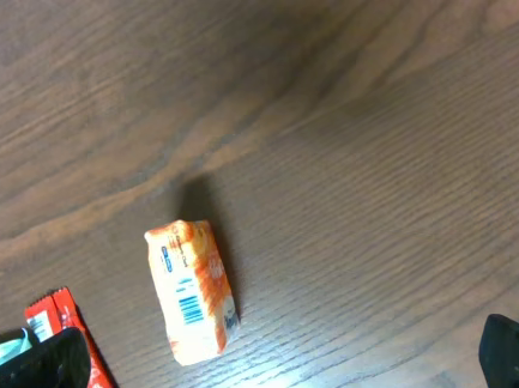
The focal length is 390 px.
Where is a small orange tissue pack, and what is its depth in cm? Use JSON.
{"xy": [192, 286], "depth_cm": 20.4}
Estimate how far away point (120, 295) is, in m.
0.261
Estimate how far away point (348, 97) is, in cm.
25.1
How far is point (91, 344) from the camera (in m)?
0.262
